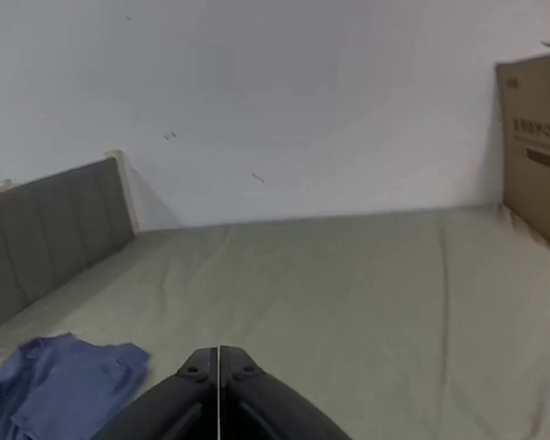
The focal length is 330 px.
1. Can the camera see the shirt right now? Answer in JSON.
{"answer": true}
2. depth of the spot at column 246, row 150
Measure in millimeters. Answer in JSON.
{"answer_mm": 1189}
